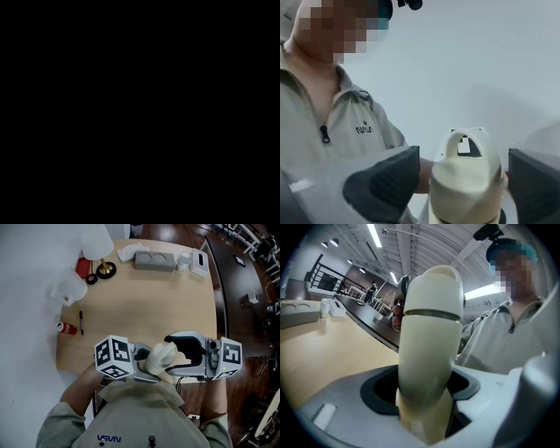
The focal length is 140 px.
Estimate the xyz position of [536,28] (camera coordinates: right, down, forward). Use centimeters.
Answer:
(63.9, -46.2, 48.4)

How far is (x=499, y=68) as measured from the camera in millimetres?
570

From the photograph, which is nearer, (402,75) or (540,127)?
(540,127)

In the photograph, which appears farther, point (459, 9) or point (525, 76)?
point (459, 9)

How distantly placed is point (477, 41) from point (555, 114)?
572mm

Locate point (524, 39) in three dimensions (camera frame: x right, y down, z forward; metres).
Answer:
(0.550, -0.384, 0.515)

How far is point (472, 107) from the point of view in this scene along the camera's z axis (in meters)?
0.616

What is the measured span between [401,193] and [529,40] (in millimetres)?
838

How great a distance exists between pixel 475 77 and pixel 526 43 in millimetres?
358

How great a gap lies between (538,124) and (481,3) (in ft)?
2.647

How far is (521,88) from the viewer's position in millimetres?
523

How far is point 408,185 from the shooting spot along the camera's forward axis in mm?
90

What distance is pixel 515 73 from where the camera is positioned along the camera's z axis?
1.759ft

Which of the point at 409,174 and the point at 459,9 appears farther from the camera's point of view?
the point at 459,9

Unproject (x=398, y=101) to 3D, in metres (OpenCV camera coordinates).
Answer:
(-0.120, -0.058, 0.776)

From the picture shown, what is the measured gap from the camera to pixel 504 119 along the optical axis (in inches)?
21.77

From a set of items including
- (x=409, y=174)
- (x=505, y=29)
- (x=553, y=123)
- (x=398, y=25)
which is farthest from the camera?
(x=398, y=25)

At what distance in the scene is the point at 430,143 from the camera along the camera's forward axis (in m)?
0.687

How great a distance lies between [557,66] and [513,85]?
0.292 metres

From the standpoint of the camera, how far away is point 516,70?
1.753 feet

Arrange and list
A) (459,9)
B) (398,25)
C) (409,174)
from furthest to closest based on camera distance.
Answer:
(398,25) > (459,9) > (409,174)

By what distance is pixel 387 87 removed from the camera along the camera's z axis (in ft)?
2.669

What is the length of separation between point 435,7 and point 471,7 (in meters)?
0.247
